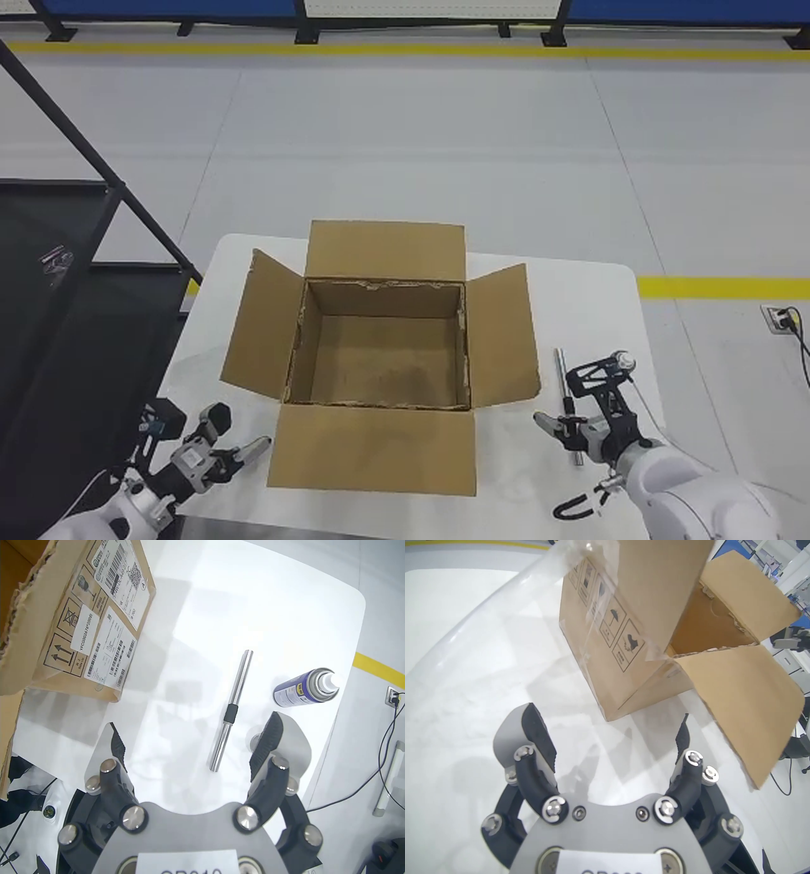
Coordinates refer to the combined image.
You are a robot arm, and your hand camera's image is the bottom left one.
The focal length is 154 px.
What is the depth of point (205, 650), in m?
0.284
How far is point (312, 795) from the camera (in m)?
0.786
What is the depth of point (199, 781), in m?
0.274
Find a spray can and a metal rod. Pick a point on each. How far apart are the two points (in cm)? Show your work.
Spray can: pixel (304, 690), depth ≈ 19.2 cm
Metal rod: pixel (232, 710), depth ≈ 26.4 cm
Gap across the image ≈ 8.4 cm
Depth gap = 26.4 - 19.2 = 7.2 cm
Straight-line distance = sqrt(gap across the image^2 + depth gap^2) = sqrt(8.4^2 + 7.2^2) = 11.1 cm
